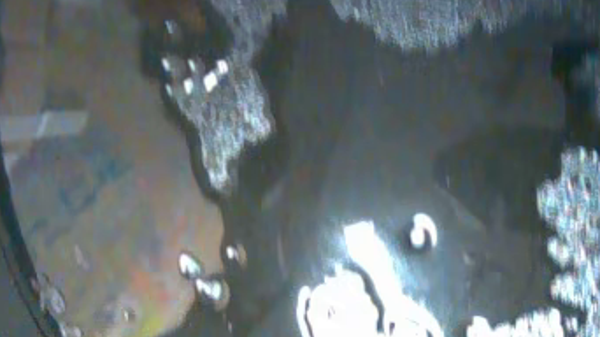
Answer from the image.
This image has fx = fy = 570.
### depth of pixel (x=404, y=44)
About 17.8cm.

### Quick one: depth of pixel (x=85, y=267)?
About 26.4cm.

### Tell me the distance from the viewpoint to pixel (x=546, y=171).
About 16.3cm.

### depth of pixel (x=372, y=72)
About 18.5cm.

### How far is pixel (x=242, y=79) from me, looking through this camera?
About 20.9cm.

